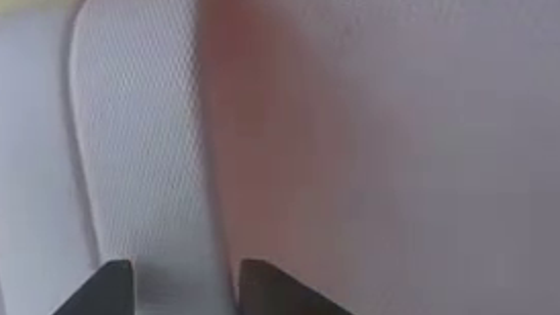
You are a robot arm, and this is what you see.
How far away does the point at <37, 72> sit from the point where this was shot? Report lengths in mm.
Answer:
The point at <37, 72> is at a depth of 115 mm.
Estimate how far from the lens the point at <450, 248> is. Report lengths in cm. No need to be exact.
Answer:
The camera sees the point at <450, 248> at a depth of 13 cm.
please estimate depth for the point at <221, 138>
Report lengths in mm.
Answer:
From the viewpoint of this photo, the point at <221, 138> is 117 mm away.
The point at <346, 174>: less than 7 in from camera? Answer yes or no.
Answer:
Yes.
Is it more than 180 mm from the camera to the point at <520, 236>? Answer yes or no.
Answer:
No.
